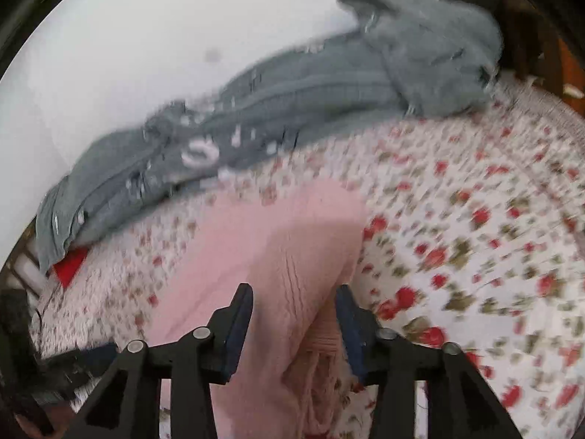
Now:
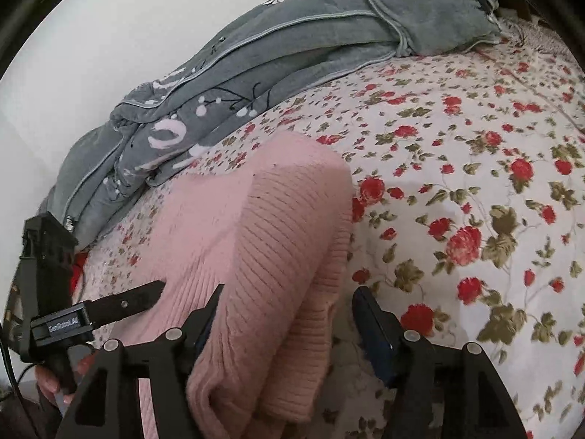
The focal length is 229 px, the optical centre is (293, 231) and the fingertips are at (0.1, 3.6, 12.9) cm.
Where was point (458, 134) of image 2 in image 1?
[440, 191]
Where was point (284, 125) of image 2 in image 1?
[311, 170]
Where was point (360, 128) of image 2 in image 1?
[373, 181]
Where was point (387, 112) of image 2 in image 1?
[393, 170]
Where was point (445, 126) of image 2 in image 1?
[432, 185]
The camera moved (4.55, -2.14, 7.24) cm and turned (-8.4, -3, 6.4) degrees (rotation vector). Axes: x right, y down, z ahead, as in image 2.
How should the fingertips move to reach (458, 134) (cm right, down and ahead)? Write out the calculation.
Same point in image 1: (440, 191)
Lens distortion: too large to triangulate
Estimated depth ≈ 13.5 cm
Right of the camera ≈ 13.1 cm
Down from the camera ≈ -7.8 cm
Offset = (right, down, depth) - fingertips = (13.1, -7.8, 13.5) - (0.1, 3.6, 12.9) = (13.0, -11.4, 0.6) cm
If I closed now, would that point be between the fingertips? no
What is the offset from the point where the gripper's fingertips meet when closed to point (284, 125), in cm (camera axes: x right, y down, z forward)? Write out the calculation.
Same point in image 1: (311, 170)
Lens distortion: small
Without the rotation = (311, 170) rotated by (8.4, 3, -6.4) degrees = (315, 130)
Disparity in x = 315 - 284 = 31 px
Pixels from centre = 315 - 293 = 22 px
Depth = (focal length × move right - pixels from centre × move ahead) / disparity = (229 × 4.55 - 22 × 7.24) / 31 = (1041.95 - 159.28) / 31 = 882.67 / 31 = 28.5 cm
Right of the camera ≈ -1.2 cm
Down from the camera ≈ -14.2 cm
Offset = (right, down, depth) - fingertips = (-1.2, -14.2, 28.5) - (0.1, 3.6, 12.9) = (-1.3, -17.8, 15.6) cm
If I closed now, would that point be between the fingertips? no
